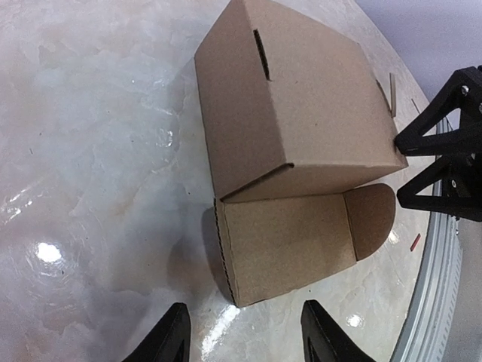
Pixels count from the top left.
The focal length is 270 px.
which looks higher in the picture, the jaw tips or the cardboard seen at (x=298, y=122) the cardboard seen at (x=298, y=122)
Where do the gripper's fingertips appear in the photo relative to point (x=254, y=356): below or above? above
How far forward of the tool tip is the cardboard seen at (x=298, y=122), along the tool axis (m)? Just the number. 0.044
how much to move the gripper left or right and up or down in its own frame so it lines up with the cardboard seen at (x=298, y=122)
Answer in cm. right 2.2, up 6.2
